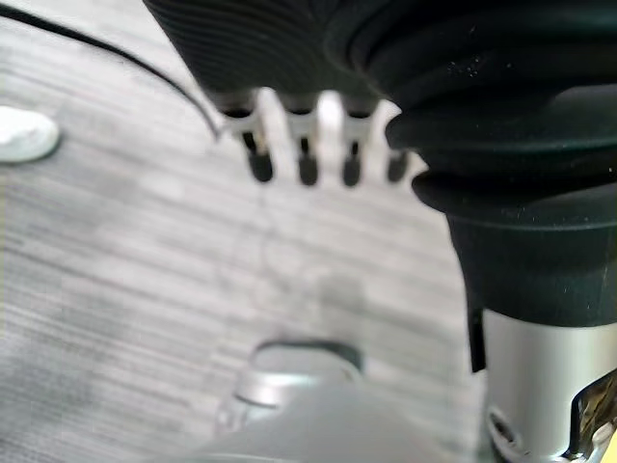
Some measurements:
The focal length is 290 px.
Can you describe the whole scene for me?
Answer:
The camera looks down past black and silver machine parts toward a streaky grey floor. A black ribbed sleeve fills the right side, and a row of small dark-tipped prongs hangs from a black part at the top. A blurry silvery shape rises from the bottom, and a thin dark cable and a white rounded object are off to the left.
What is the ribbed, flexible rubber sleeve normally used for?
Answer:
Covering and protecting a moving joint
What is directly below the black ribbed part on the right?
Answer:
A silver metal cylinder is directly below it.
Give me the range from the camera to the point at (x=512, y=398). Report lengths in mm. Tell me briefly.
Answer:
About 80 mm from the camera.
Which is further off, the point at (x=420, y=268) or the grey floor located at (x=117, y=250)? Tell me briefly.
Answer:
The point at (x=420, y=268).
